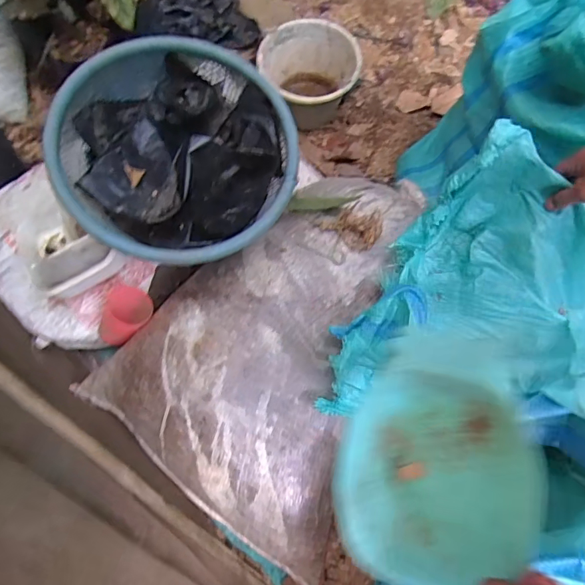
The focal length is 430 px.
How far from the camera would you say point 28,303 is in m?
0.792

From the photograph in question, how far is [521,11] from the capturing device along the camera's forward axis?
0.694 metres

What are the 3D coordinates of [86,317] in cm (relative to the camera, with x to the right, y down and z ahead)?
(-37.6, 4.5, 79.1)

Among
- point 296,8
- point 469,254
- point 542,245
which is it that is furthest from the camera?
point 296,8

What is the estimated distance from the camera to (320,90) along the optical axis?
3.906ft

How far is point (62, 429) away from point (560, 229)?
0.684m

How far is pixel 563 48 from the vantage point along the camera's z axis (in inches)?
21.91

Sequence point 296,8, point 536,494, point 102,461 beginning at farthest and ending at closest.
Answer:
point 296,8 > point 102,461 > point 536,494

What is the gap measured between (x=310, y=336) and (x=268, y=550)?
0.339 m

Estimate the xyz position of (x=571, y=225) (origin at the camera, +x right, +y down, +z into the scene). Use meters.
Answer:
(0.383, -0.093, 0.595)

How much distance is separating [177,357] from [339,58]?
870mm

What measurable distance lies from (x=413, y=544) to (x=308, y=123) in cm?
104.4

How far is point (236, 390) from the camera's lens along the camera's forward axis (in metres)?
0.670

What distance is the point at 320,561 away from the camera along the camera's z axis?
2.250ft

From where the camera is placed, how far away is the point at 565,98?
655mm

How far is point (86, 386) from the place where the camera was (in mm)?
761

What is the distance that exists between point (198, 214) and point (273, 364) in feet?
0.885

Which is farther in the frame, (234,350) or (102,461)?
(234,350)

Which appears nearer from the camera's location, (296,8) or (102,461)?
(102,461)

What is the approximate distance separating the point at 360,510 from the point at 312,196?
0.540 m

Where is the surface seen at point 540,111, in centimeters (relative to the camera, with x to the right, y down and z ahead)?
(37.5, -27.4, 65.6)

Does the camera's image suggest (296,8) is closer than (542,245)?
No

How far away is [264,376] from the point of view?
68.6 cm
